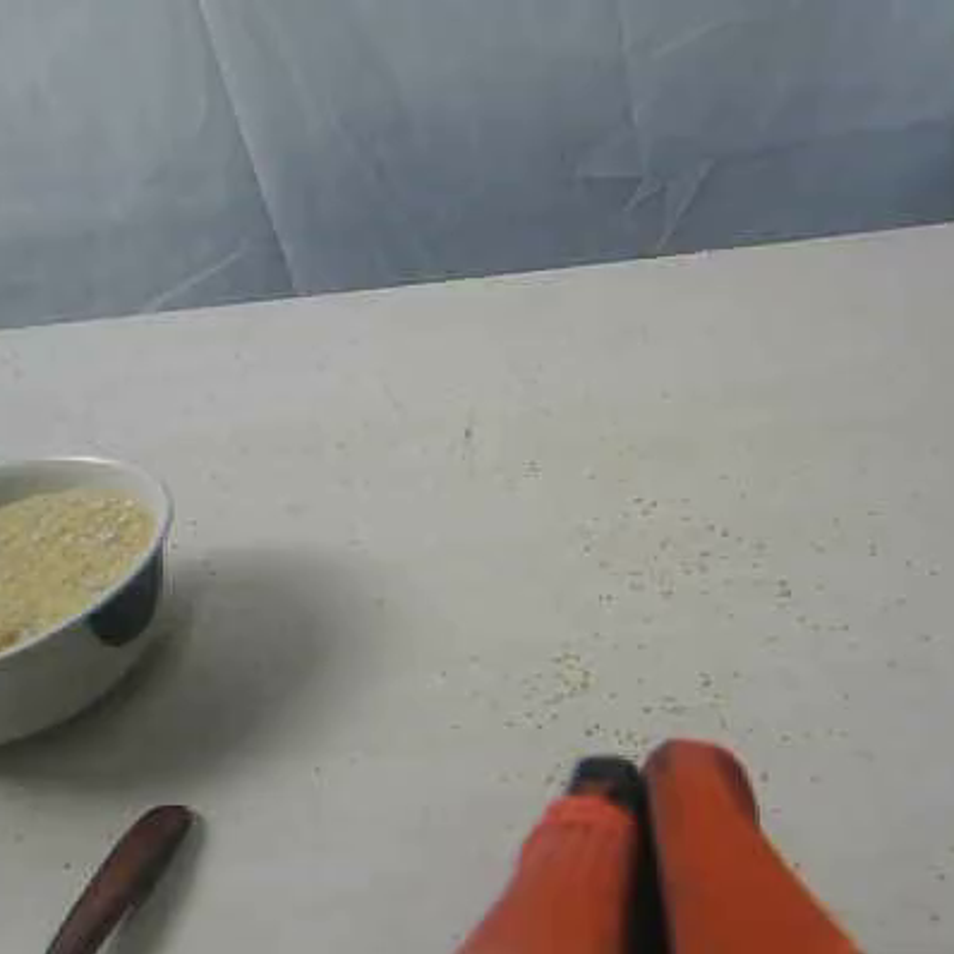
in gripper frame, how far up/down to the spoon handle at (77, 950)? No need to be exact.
14 centimetres down
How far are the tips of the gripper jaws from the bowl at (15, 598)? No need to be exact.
approx. 34 centimetres
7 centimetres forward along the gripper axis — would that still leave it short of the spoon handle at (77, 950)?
yes
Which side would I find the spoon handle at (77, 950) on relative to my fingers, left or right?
left
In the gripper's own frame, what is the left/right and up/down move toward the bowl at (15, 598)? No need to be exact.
20 centimetres left, 8 centimetres down
